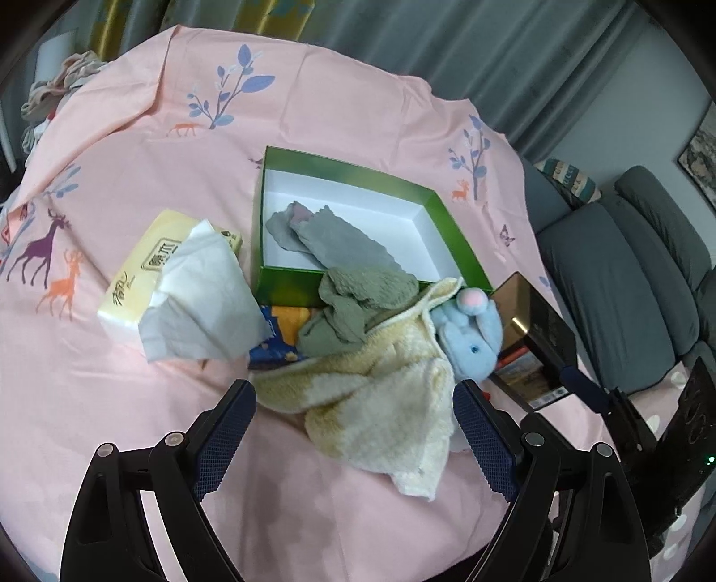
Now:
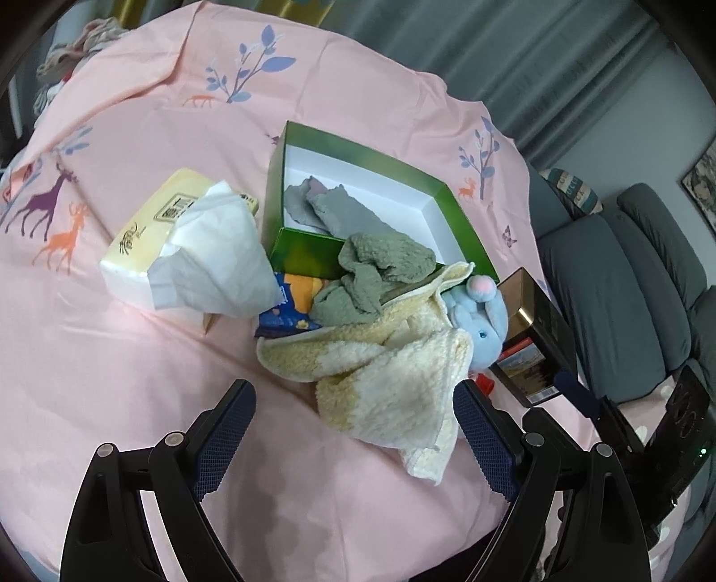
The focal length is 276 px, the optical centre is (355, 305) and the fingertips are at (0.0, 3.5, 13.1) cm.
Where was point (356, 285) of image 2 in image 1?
[336, 318]
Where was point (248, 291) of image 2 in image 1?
[235, 332]
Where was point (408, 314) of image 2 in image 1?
[393, 339]
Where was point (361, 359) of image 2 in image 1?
[343, 391]
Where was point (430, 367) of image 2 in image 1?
[409, 398]
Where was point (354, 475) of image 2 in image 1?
[349, 495]
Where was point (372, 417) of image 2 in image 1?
[357, 446]
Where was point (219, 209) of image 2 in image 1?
[202, 252]
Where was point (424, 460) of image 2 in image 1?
[414, 479]
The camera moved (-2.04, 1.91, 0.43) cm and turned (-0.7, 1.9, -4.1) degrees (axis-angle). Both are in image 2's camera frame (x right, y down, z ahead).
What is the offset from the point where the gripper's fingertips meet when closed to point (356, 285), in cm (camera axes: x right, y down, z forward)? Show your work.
Same point in image 1: (336, 318)
Lens distortion: small
Without the rotation = (336, 318) rotated by (0.7, -1.9, 4.1) degrees = (326, 313)
Shift in x = 326 - 356 = -30 px
Pixels from centre = 326 - 355 = -29 px
Depth = (focal length × move right - pixels from centre × move ahead) / shift = (276 × (-2.04) - (-29) × 0.43) / (-30) = (-563.04 - (-12.47)) / (-30) = -550.57 / (-30) = 18.4 cm
Right of the camera = (x - centre x) × depth / focal length = (356 - 355) × 18.4 / 276 = 0.1 cm
Down from the camera = (y - centre y) × depth / focal length = (285 - 305) × 18.4 / 276 = -1.3 cm
From the fingertips = (right, down, depth) - fingertips = (0.1, -1.3, 18.4) - (0.0, 3.5, 13.1) = (0.1, -4.8, 5.3) cm
Between the fingers? no
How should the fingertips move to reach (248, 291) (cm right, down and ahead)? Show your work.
Same point in image 1: (235, 332)
Lens distortion: small
Without the rotation = (235, 332) rotated by (0.7, -1.9, 4.1) degrees = (223, 320)
Shift in y = 320 - 291 = 29 px
Pixels from centre = 320 - 305 = 15 px
Depth = (focal length × move down - pixels from centre × move ahead) / shift = (276 × 1.91 - 15 × 0.43) / 29 = (527.16 - 6.45) / 29 = 520.71 / 29 = 18.0 cm
Right of the camera ≈ -7.3 cm
Down from the camera ≈ -1.0 cm
From the fingertips = (right, down, depth) - fingertips = (-7.3, -1.0, 18.0) - (0.0, 3.5, 13.1) = (-7.3, -4.5, 4.9) cm
Between the fingers? no
